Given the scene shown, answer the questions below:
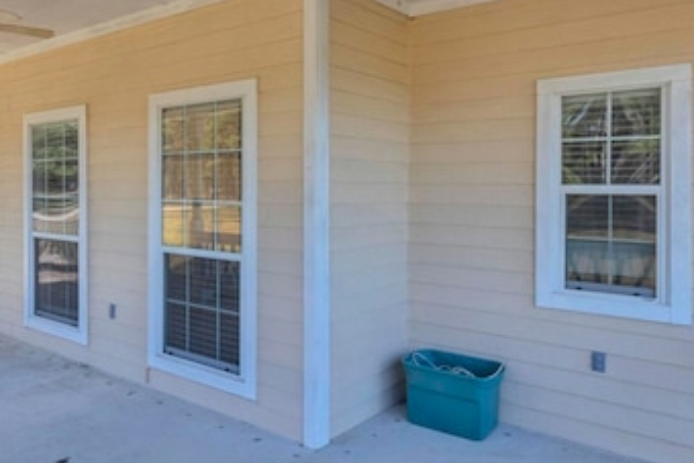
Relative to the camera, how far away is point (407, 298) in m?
4.35

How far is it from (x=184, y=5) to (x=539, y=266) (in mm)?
2829

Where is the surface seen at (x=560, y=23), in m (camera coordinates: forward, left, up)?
(3.70, -1.23, 1.22)

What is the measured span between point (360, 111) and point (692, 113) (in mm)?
1739

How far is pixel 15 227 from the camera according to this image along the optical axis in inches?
217

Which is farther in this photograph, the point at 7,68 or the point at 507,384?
the point at 7,68

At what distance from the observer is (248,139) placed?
3.79 m

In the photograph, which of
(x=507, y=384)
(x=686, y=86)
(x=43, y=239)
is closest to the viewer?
(x=686, y=86)

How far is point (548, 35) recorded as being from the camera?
3748mm

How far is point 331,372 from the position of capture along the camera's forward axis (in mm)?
3684

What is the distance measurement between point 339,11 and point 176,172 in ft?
5.24

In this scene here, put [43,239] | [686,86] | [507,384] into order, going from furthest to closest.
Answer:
[43,239], [507,384], [686,86]

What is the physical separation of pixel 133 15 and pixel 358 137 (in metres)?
1.99

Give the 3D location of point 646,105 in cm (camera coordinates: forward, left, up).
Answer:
(356, -161, 70)

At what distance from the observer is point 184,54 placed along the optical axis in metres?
4.07

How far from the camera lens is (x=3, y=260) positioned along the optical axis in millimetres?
5643

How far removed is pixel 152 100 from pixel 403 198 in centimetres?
191

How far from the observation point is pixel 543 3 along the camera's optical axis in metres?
3.74

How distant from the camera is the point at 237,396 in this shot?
155 inches

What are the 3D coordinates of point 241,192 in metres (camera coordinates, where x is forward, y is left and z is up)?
(3.88, 0.67, 0.25)

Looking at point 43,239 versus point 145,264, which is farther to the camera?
point 43,239

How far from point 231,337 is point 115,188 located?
1.56 m

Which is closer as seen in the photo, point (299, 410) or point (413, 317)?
point (299, 410)
